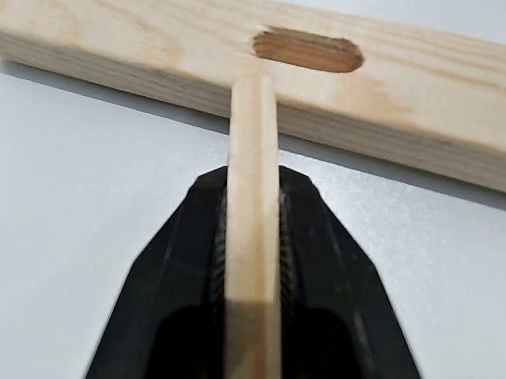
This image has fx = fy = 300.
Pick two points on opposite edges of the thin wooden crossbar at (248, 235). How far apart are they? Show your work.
Physical span ≈ 1.2 cm
Edge pixels: (225, 235), (278, 235)
Apparent span = 278 - 225 = 53 px
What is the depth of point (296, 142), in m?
0.107
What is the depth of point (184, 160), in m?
0.109
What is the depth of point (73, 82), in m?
0.123
